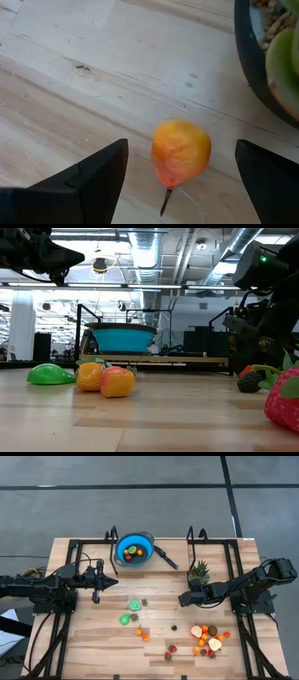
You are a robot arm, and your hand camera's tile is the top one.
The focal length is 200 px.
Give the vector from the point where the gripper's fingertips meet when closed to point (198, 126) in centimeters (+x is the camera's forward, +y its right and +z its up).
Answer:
(0.9, 1.0, 1.1)

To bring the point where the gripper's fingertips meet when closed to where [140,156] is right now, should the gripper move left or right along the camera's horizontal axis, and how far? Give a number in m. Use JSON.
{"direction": "left", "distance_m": 0.024}

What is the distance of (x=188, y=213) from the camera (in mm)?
112

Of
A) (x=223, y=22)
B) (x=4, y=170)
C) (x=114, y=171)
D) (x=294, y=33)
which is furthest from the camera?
(x=4, y=170)

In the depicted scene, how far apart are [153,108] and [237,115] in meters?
0.05

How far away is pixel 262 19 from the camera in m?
0.07

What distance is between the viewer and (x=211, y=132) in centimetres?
11.5

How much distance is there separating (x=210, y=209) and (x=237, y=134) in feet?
0.15

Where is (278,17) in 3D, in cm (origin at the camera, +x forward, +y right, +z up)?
(6.2, 4.1, 3.1)

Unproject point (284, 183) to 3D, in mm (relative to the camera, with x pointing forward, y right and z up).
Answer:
(66, 46, -25)

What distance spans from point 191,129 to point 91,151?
2.69 inches

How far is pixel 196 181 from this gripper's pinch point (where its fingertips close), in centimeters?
2.3

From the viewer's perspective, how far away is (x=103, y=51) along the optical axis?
0.455 feet

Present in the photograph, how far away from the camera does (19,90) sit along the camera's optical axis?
150mm

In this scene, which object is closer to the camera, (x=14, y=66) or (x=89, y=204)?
(x=89, y=204)

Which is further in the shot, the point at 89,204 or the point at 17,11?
the point at 17,11

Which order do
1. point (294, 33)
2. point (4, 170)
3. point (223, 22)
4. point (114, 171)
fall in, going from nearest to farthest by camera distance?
point (294, 33) < point (114, 171) < point (223, 22) < point (4, 170)

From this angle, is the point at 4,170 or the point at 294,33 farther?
the point at 4,170

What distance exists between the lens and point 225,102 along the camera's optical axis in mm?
115

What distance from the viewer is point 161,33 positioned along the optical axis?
130mm

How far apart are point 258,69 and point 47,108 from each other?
0.432 ft

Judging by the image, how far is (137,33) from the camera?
13.4 centimetres

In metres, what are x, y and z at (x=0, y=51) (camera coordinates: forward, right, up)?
(0.159, -0.111, 0.045)

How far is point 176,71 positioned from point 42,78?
0.309 feet

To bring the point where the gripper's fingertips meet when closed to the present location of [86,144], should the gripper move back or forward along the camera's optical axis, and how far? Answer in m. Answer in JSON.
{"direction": "forward", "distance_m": 0.024}

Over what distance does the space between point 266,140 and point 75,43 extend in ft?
0.45

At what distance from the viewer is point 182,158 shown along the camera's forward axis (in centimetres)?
9.1
